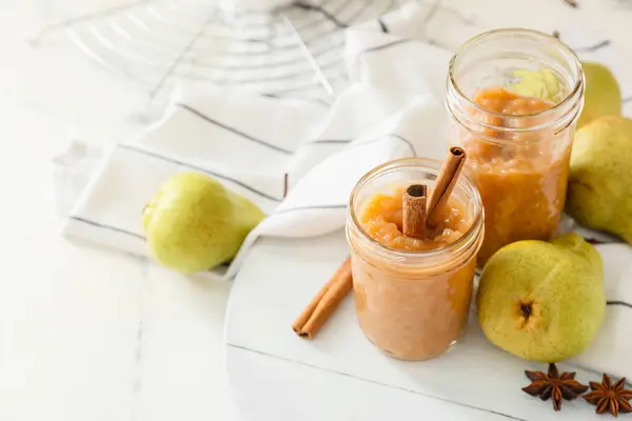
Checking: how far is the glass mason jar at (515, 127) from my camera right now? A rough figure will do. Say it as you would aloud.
sixty-six centimetres
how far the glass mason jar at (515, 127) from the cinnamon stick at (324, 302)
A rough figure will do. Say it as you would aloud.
fifteen centimetres
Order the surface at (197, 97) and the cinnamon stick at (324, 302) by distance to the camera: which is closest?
the cinnamon stick at (324, 302)
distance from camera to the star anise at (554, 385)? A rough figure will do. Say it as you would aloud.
sixty-six centimetres
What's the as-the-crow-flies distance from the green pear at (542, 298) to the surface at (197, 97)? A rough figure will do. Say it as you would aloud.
thirty-one centimetres
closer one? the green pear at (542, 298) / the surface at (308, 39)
the green pear at (542, 298)
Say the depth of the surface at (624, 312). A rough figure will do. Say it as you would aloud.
sixty-nine centimetres
